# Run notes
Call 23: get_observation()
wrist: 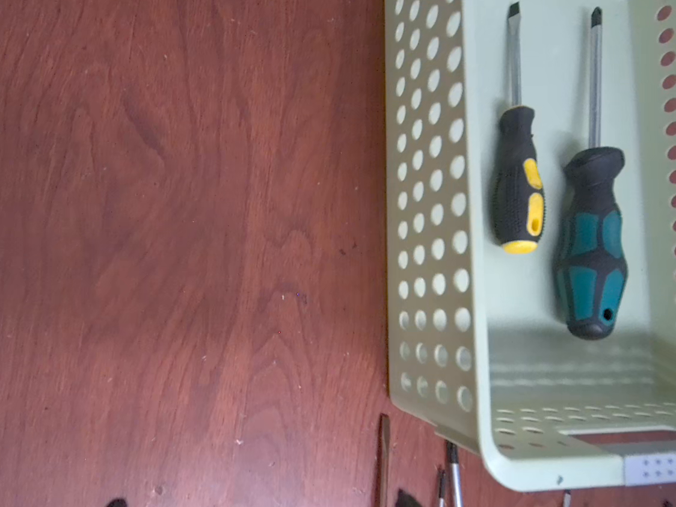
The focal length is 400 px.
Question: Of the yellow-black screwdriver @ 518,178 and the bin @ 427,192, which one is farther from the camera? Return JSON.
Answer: {"value": "yellow-black screwdriver"}

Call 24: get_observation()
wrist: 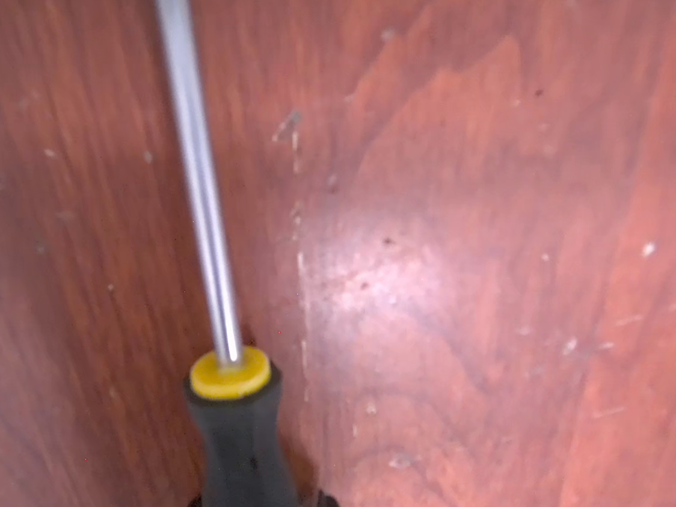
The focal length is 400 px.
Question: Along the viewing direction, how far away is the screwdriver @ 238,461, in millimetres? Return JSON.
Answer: {"value_mm": 68}

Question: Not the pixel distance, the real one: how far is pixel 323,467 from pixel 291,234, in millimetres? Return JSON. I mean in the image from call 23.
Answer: {"value_mm": 119}

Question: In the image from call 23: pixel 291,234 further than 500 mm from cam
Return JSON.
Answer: {"value": false}

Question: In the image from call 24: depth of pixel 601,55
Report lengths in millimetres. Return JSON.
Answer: {"value_mm": 84}

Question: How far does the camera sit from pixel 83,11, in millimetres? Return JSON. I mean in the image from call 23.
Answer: {"value_mm": 198}

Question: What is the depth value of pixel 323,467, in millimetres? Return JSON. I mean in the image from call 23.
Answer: {"value_mm": 214}

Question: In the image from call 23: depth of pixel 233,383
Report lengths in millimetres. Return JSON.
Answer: {"value_mm": 202}

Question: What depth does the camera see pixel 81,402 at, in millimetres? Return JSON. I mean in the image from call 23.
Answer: {"value_mm": 172}

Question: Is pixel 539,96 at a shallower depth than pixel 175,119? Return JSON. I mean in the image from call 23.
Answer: {"value": false}

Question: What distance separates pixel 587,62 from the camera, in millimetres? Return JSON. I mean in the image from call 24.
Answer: {"value_mm": 84}

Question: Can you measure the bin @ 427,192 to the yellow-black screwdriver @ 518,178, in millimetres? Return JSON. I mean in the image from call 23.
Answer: {"value_mm": 82}

